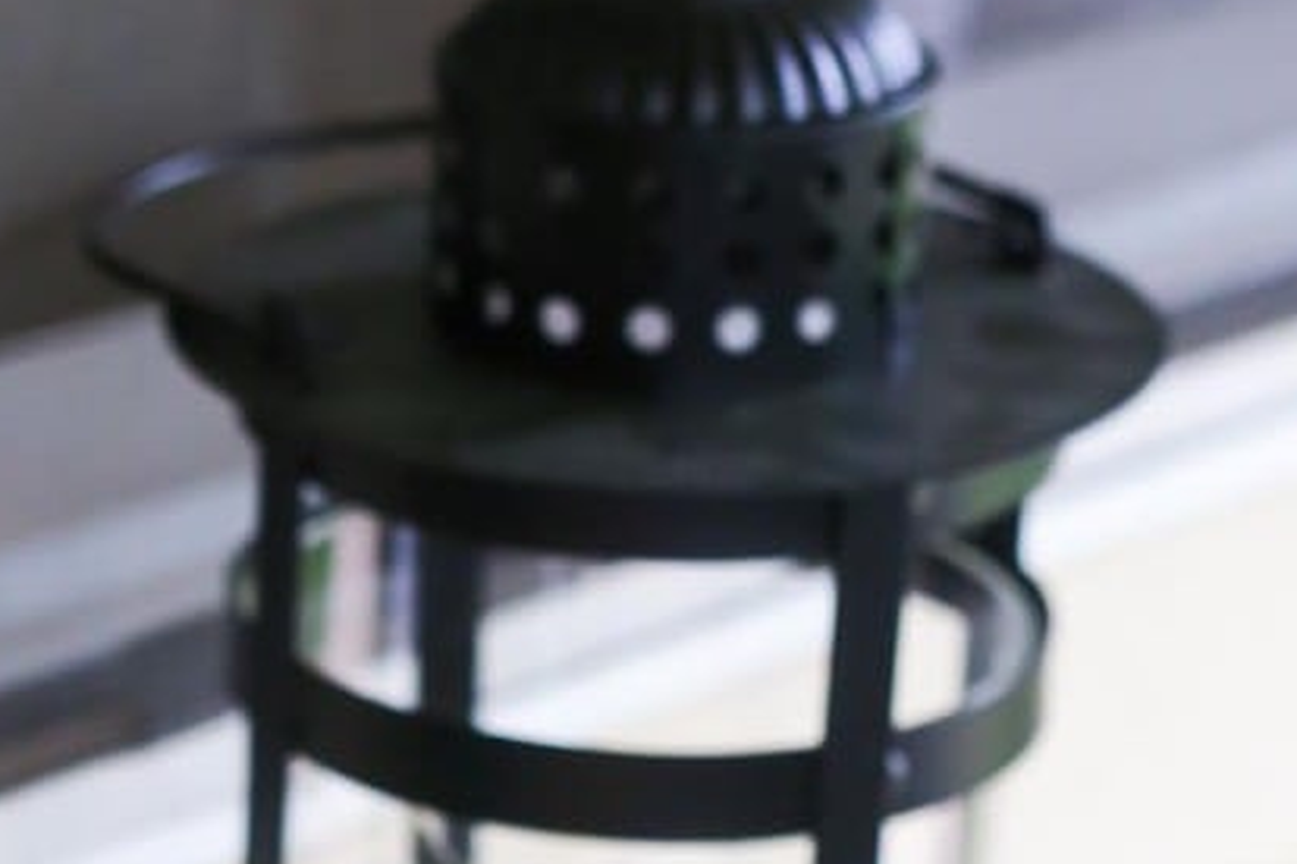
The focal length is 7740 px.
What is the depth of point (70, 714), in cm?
126.7
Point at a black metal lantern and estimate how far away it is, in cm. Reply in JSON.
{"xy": [613, 416], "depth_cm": 110.5}
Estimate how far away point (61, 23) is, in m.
1.252
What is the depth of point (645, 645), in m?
1.349
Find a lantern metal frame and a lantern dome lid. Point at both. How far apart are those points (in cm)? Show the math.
Lantern metal frame: pixel (607, 491), depth ≈ 108.1 cm
Lantern dome lid: pixel (686, 26), depth ≈ 110.1 cm
Gap in the image plane ≈ 6.9 cm
Depth gap = 110.1 − 108.1 = 2.0 cm
Straight-line distance = √(gap in the image plane² + depth gap²) = √(6.9² + 2.0²) = 7.2 cm
